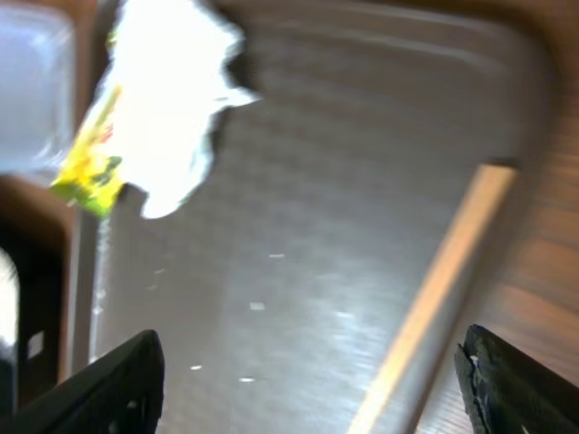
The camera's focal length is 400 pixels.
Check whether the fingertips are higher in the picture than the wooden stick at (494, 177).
no

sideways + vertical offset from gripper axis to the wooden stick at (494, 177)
right 3.5 inches, up 0.4 inches

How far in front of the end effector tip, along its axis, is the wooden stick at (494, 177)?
~4.3 inches

